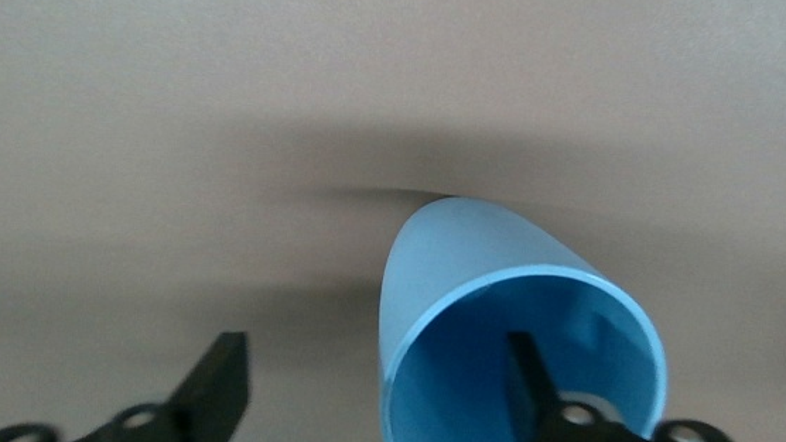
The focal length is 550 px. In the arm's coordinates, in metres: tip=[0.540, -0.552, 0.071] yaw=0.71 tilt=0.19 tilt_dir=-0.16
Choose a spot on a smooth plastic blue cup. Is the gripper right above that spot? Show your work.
Smooth plastic blue cup: at (451, 394)
Going straight down, the gripper lands at: (375, 352)
Gap right in the image ~ 0.028 m
Gap up in the image ~ -0.036 m
Image right, in the arm's axes = (cos(yaw), sin(yaw)) = (cos(0.71), sin(0.71)) = (0.758, 0.652)
Image up, in the arm's axes = (-sin(yaw), cos(yaw)) = (-0.652, 0.758)
Move = gap right * image right + gap up * image up = 0.028 * (0.758, 0.652) + (-0.036) * (-0.652, 0.758) = (0.045, -0.009) m
Target = tip + move = (0.540, -0.552) + (0.045, -0.009) = (0.585, -0.561) m
Length of the move = sqrt(0.045**2 + (-0.009)**2) = 0.046 m
Lined up (within 0.02 m)? 0.046 >= 0.02, so no
